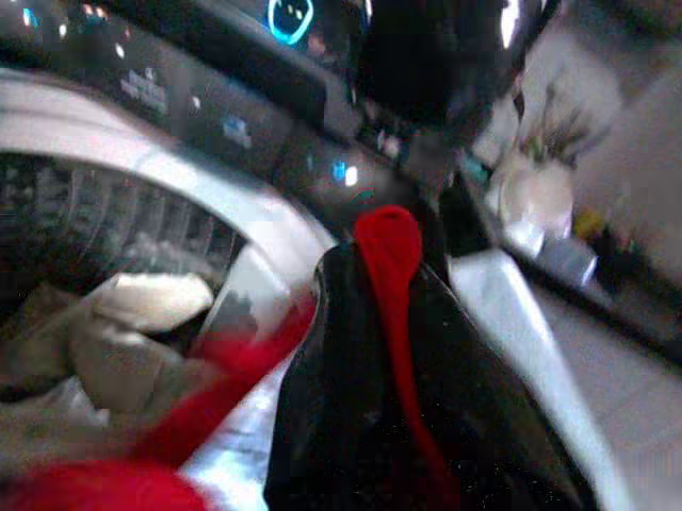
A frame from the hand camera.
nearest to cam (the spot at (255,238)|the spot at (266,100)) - The spot at (266,100)
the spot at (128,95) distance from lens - 36 cm
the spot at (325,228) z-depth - 42 cm
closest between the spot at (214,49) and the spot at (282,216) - The spot at (214,49)
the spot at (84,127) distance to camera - 38 cm
